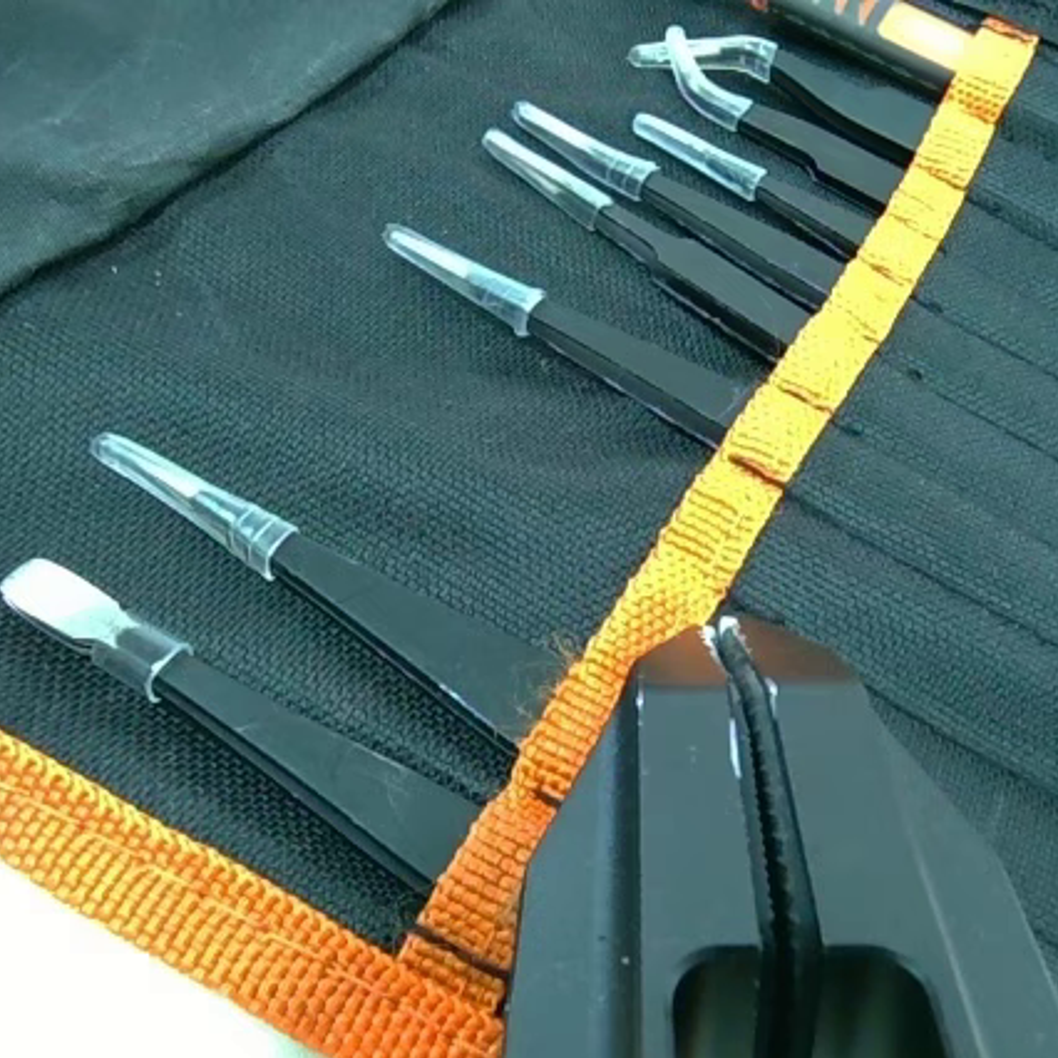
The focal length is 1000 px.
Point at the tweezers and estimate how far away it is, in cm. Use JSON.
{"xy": [771, 254], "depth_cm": 13.9}
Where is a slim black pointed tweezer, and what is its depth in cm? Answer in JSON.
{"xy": [694, 398], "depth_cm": 12.5}
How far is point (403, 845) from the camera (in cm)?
9.5
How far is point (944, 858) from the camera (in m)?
0.07
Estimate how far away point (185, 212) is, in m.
0.13
